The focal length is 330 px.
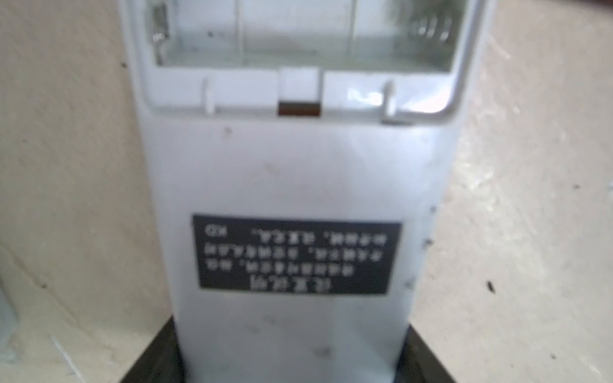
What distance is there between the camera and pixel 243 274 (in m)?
0.06

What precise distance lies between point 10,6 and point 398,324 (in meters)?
0.10

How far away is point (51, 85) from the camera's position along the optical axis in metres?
0.06

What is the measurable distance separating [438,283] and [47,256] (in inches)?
4.15

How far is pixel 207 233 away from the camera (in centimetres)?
5.9

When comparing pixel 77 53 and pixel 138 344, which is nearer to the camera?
pixel 77 53

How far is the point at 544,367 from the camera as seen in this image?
11.7 cm

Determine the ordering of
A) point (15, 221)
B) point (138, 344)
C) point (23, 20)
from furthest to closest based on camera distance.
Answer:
1. point (138, 344)
2. point (15, 221)
3. point (23, 20)

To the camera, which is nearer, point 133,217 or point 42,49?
point 42,49

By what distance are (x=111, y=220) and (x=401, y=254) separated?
68mm

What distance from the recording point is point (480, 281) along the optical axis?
0.10 meters

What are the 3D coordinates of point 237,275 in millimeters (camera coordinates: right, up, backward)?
(-13, -15, -64)

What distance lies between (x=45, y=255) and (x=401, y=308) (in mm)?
89

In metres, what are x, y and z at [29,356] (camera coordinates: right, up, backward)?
(-0.089, -0.049, -0.107)

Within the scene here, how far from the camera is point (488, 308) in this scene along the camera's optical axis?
102 millimetres

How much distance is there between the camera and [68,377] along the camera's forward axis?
114mm

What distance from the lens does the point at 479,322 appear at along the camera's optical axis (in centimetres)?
10.5

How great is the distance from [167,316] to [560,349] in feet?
0.39

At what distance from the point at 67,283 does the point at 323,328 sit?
73 mm

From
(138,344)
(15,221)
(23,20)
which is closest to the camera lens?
(23,20)

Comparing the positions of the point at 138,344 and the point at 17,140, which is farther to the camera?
the point at 138,344

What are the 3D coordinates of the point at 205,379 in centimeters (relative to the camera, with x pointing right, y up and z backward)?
(-2.4, -4.0, -8.1)

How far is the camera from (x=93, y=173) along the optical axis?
73 mm
